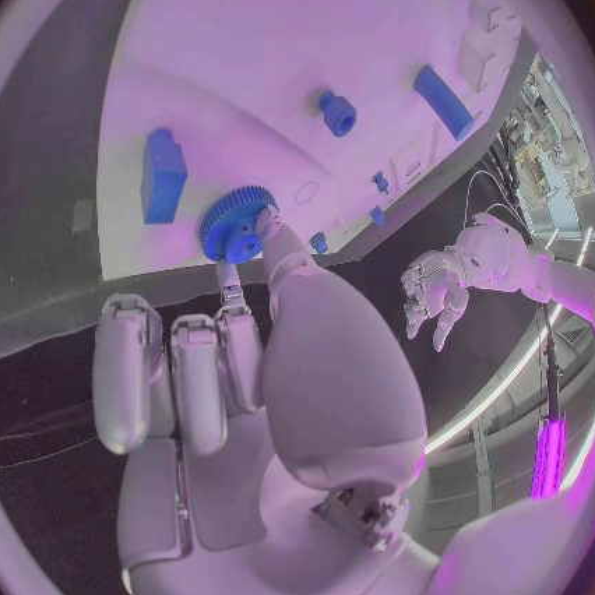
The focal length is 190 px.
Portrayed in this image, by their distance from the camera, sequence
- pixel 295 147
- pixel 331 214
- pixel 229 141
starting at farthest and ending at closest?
pixel 331 214 > pixel 295 147 > pixel 229 141

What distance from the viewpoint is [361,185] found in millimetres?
195

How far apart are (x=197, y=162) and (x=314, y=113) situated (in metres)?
0.06

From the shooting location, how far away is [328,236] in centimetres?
29.0

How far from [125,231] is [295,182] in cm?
11.8

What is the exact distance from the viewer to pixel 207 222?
105mm

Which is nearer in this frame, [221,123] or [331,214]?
[221,123]

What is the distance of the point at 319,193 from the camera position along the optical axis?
0.544 ft

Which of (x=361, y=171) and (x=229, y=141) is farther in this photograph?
(x=361, y=171)

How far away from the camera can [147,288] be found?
133mm

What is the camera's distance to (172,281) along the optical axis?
5.97 inches

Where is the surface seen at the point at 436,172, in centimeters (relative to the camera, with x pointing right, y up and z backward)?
(28.9, 20.2, -29.7)

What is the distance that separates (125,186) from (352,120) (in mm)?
104

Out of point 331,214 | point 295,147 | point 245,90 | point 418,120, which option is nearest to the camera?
point 245,90

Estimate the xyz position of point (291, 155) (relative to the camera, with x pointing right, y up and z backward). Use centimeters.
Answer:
(-0.3, 7.1, -10.6)

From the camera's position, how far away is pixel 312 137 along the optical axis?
0.287 ft

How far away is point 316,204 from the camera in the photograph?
0.18 metres

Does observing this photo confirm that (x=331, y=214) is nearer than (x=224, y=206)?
No

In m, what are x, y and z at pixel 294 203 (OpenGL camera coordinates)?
(-0.002, 0.066, -0.157)

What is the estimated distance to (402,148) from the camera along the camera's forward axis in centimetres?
16.2

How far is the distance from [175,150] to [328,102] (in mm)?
65

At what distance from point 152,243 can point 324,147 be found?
0.391 ft

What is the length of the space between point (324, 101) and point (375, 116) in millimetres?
55
